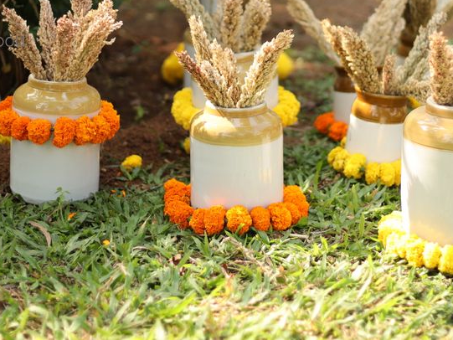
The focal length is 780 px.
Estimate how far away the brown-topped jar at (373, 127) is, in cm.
308.0
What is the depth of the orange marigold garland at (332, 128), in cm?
357.0
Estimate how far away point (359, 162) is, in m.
3.070
